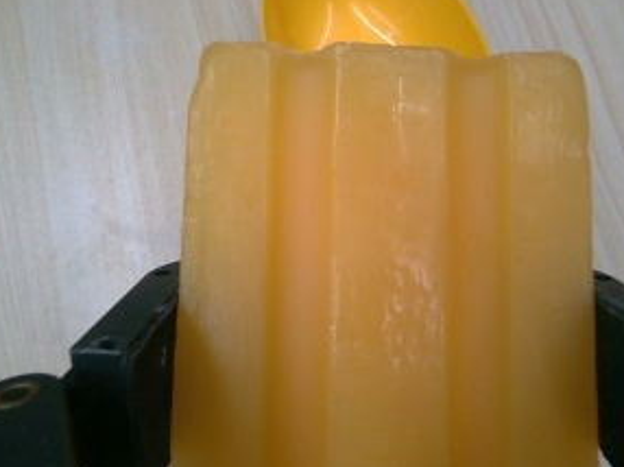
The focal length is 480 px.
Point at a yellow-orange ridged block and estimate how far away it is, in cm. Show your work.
Position in the image: (387, 385)
Edge pixels: (182, 278), (590, 278)
Size in pixels = 590 - 182 = 408 px
Actual size ≈ 6.4 cm
Distance = focal length × actual size / size in pixels = 480 × 6.4 / 408 = 7.5 cm
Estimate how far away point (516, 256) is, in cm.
7.4
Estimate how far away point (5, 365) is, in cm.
19.4
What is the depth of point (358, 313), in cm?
7.2
